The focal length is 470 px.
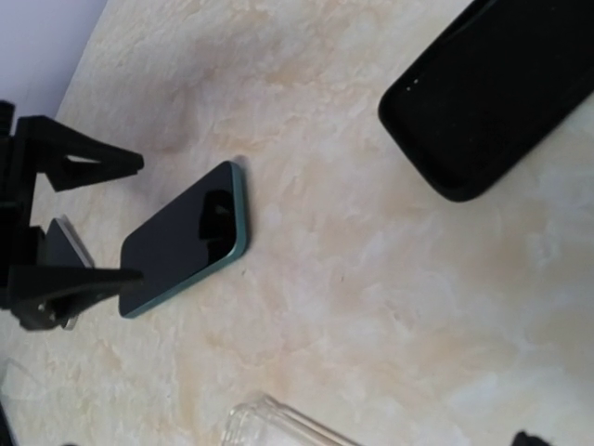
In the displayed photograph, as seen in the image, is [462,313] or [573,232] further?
[462,313]

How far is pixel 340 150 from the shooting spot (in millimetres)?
258

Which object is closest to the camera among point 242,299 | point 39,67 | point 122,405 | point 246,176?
point 242,299

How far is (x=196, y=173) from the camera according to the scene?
0.35 meters

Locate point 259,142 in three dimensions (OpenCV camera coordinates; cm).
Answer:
(-2.2, -5.3, 30.9)

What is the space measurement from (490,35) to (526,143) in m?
0.06

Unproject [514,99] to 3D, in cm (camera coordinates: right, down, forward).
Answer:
(9.6, -5.4, 19.1)

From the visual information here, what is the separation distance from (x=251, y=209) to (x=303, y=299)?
7.5 cm

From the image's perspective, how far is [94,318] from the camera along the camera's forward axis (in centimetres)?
40.3

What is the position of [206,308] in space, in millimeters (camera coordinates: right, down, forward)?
(-55, 54, 298)

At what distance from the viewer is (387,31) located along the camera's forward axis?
0.850 ft

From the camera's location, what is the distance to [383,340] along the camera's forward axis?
0.21 m

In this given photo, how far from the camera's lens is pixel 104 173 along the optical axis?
0.33 meters

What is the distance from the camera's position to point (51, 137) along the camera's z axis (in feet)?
0.94

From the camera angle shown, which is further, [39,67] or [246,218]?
[39,67]

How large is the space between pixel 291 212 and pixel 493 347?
136 millimetres

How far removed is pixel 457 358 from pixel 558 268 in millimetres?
53

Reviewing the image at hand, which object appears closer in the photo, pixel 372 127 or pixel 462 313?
pixel 462 313

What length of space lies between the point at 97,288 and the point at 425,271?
0.618 ft

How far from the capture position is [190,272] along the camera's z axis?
0.994ft

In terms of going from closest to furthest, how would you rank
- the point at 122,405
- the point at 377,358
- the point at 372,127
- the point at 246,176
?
the point at 377,358 < the point at 372,127 < the point at 246,176 < the point at 122,405

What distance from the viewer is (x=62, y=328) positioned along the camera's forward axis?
435 mm

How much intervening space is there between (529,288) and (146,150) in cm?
34.9
